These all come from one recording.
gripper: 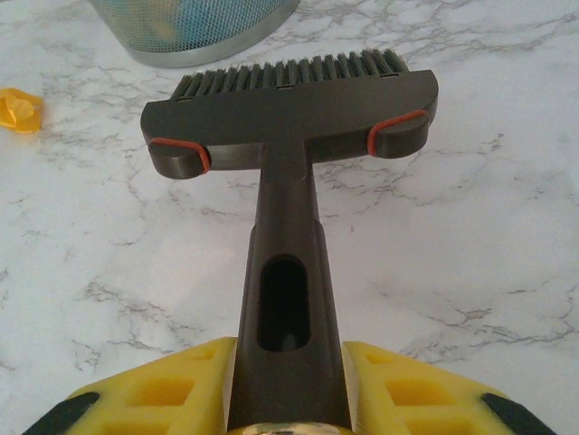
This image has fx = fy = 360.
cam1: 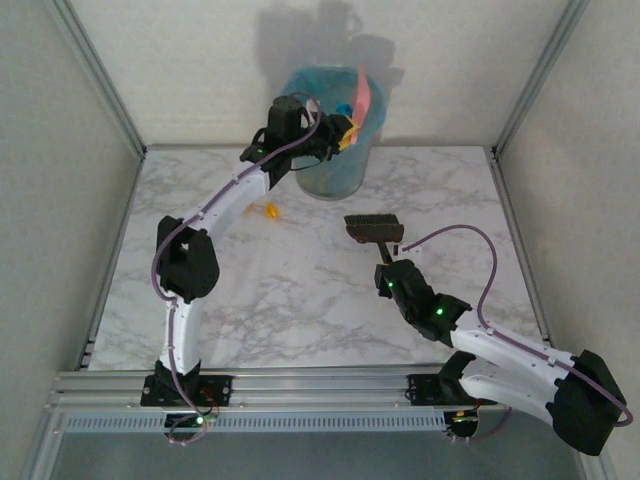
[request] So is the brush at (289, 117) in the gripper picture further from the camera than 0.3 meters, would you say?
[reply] nope
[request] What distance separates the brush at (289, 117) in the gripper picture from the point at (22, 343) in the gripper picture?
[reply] Somewhere around 0.239 meters.
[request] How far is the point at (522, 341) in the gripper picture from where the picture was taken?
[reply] I'd estimate 0.181 meters.
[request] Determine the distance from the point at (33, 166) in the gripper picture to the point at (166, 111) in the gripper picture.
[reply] Just about 0.231 meters.
